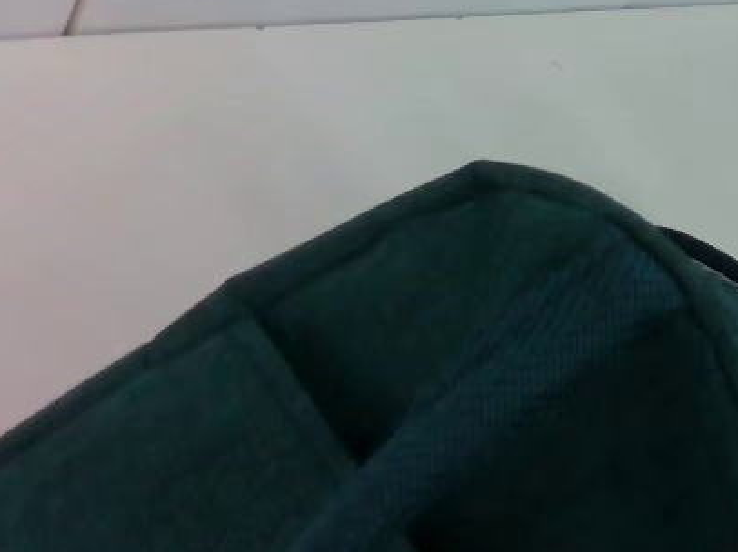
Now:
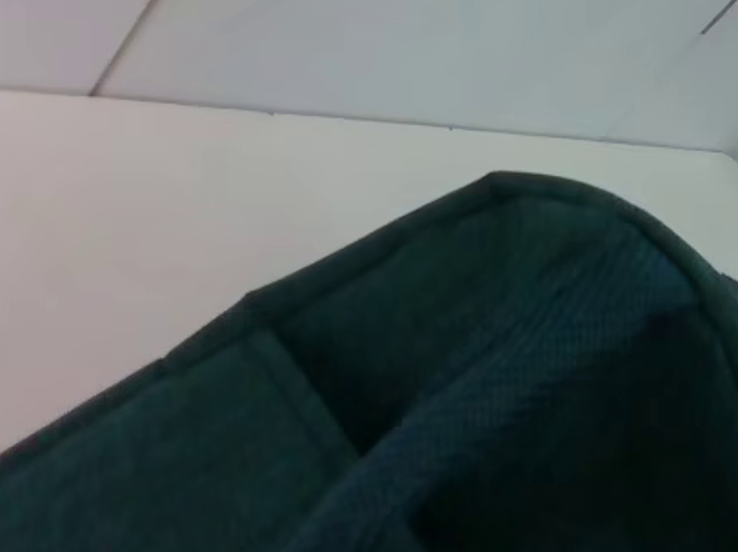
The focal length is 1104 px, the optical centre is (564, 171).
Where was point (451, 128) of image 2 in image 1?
[459, 16]
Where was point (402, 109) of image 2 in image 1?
[402, 5]
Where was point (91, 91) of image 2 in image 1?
[64, 30]
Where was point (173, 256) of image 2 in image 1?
[162, 195]
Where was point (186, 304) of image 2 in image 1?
[178, 243]
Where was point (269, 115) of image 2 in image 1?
[259, 29]
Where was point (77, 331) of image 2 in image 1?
[64, 287]
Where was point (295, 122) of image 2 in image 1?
[287, 33]
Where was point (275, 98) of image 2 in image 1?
[262, 12]
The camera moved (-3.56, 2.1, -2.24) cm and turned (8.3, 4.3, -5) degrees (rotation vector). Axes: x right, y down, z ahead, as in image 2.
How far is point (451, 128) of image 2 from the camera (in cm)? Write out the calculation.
Match in image 1: (459, 16)
Lens distortion: small
Without the rotation = (459, 16) rotated by (-8.3, -4.3, 5) degrees = (383, 164)
Shift in x = 383 − 451 = -68 px
Pixels from centre = 383 − 564 = -181 px
Depth = (focal length × move right − pixels from centre × move ahead) / shift = (1104 × (-3.56) − (-181) × (-2.24)) / (-68) = (-3930.24 − 405.44) / (-68) = -4335.68 / (-68) = 63.8 cm
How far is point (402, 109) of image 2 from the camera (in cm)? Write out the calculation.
Match in image 1: (402, 5)
Lens distortion: small
Without the rotation = (402, 5) rotated by (-8.3, -4.3, 5) degrees = (327, 148)
Shift in x = 327 − 402 = -75 px
Pixels from centre = 327 − 564 = -237 px
Depth = (focal length × move right − pixels from centre × move ahead) / shift = (1104 × (-3.56) − (-237) × (-2.24)) / (-75) = (-3930.24 − 530.88) / (-75) = -4461.12 / (-75) = 59.5 cm
